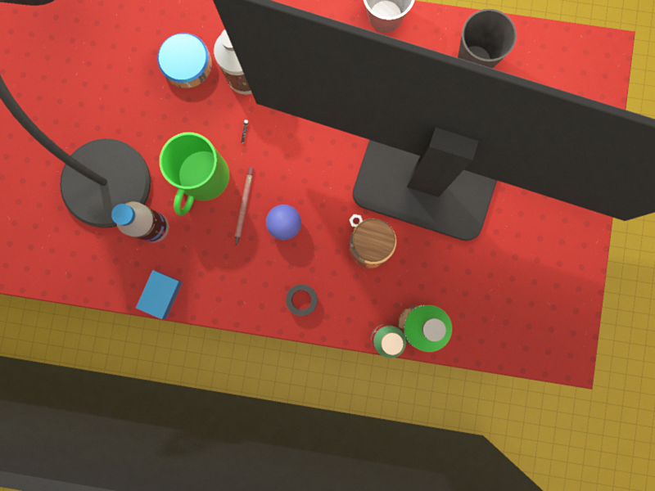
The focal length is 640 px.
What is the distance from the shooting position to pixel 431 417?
170.9 cm

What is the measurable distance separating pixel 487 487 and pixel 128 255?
0.754 meters

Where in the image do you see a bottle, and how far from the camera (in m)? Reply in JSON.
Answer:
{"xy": [140, 222], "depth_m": 0.934}

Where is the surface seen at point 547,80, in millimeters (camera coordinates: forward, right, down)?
(1067, 367, -276)

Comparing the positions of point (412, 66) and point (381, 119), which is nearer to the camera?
point (412, 66)

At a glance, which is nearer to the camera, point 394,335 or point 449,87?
point 449,87

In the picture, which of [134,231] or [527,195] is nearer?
[134,231]

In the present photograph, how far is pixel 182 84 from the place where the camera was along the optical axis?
105.7 centimetres

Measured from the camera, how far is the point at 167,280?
1.023 metres

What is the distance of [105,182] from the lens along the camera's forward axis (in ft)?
3.412

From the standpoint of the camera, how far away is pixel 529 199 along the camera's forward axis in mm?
1050

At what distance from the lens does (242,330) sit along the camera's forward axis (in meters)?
1.040

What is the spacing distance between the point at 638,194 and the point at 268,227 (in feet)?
1.729

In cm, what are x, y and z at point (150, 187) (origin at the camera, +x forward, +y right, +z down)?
(105.9, -29.4, -9.6)

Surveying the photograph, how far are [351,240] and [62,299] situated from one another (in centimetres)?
49.4

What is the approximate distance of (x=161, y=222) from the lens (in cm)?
101.5

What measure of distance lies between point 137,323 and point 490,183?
110.3 centimetres

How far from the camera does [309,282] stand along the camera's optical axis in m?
1.045

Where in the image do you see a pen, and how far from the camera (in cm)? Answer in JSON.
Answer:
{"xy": [244, 204], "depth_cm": 104.9}

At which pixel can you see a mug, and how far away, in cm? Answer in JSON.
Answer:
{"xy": [192, 168], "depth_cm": 106.2}
